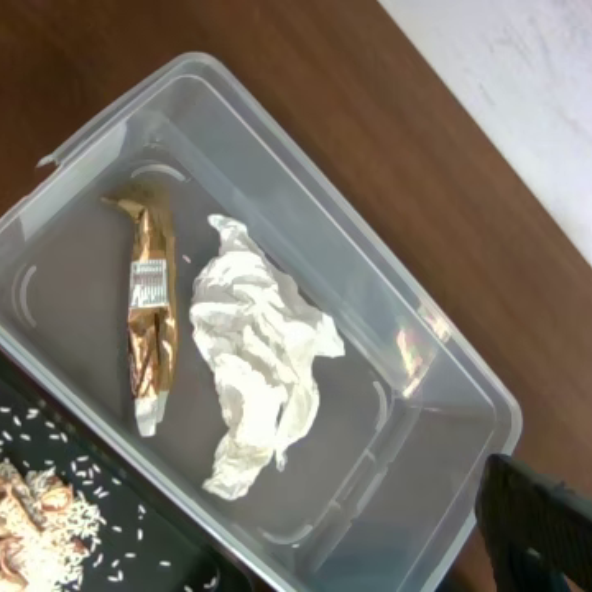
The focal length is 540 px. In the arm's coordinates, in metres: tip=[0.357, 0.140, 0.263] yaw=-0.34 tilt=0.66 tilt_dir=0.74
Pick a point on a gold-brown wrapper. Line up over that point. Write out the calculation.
Gold-brown wrapper: at (148, 313)
Where the gripper would land: (95, 405)
Error right in the image ~ 0.039 m
Error up in the image ~ 0.052 m
Image right, in the arm's axes = (cos(yaw), sin(yaw)) = (cos(-0.34), sin(-0.34)) = (0.943, -0.333)
Image up, in the arm's axes = (-sin(yaw), cos(yaw)) = (0.333, 0.943)
Move = error right * image right + error up * image up = 0.039 * (0.943, -0.333) + 0.052 * (0.333, 0.943) = (0.054, 0.036) m
Goal = tip + move = (0.357, 0.140) + (0.054, 0.036) = (0.411, 0.176) m
Distance to move = sqrt(0.054**2 + 0.036**2) = 0.065 m
Lined up to begin with (within 0.02 m)? 0.065 >= 0.02, so no
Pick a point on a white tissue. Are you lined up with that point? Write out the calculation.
White tissue: at (255, 356)
Where the gripper would land: (95, 405)
Error right in the image ~ 0.109 m
Error up in the image ~ 0.026 m
Image right, in the arm's axes = (cos(yaw), sin(yaw)) = (cos(-0.34), sin(-0.34)) = (0.943, -0.333)
Image up, in the arm's axes = (-sin(yaw), cos(yaw)) = (0.333, 0.943)
Move = error right * image right + error up * image up = 0.109 * (0.943, -0.333) + 0.026 * (0.333, 0.943) = (0.111, -0.012) m
Goal = tip + move = (0.357, 0.140) + (0.111, -0.012) = (0.468, 0.128) m
Distance to move = sqrt(0.111**2 + (-0.012)**2) = 0.112 m
Lined up (within 0.02 m)? 0.112 >= 0.02, so no
